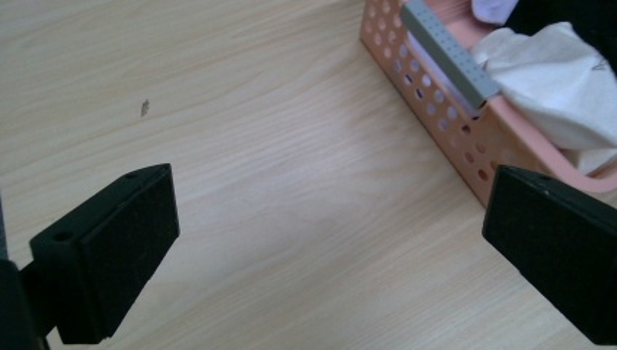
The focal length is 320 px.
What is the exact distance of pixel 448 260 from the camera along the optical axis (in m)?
0.215

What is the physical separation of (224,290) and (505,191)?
0.577ft

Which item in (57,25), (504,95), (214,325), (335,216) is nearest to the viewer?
(504,95)

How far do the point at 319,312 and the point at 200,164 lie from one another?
0.135 m

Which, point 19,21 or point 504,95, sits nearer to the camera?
point 504,95

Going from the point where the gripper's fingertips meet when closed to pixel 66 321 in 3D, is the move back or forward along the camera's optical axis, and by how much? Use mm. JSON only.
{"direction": "back", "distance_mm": 54}

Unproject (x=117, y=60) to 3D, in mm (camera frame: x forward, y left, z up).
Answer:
(270, 165, 99)

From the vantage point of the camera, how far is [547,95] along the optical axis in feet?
0.561

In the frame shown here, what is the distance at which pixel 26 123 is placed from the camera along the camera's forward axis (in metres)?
0.245

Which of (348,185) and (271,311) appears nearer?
(271,311)

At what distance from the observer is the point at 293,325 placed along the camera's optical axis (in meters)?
0.197

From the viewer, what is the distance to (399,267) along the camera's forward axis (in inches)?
8.36

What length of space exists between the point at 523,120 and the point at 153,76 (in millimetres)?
268

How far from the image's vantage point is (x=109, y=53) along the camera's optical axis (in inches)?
10.76

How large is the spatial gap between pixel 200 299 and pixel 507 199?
18.5 centimetres

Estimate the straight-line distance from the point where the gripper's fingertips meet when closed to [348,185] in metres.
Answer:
0.124

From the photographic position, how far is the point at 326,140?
9.74 inches

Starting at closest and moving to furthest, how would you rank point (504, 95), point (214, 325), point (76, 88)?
point (504, 95)
point (214, 325)
point (76, 88)

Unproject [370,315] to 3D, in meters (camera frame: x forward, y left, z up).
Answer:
(0.201, -0.039, -0.089)

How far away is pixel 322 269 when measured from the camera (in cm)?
21.1

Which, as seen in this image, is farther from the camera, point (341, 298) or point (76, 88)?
point (76, 88)

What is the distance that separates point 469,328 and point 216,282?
0.165 meters

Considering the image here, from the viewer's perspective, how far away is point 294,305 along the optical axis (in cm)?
20.2

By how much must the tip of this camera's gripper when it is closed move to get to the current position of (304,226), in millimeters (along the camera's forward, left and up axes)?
(110, 13, -34)

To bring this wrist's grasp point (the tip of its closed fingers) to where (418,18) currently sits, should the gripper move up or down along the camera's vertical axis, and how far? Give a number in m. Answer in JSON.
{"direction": "up", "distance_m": 0.095}

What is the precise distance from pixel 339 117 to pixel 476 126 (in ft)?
0.330

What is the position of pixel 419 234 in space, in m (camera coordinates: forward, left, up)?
(0.221, -0.078, -0.041)
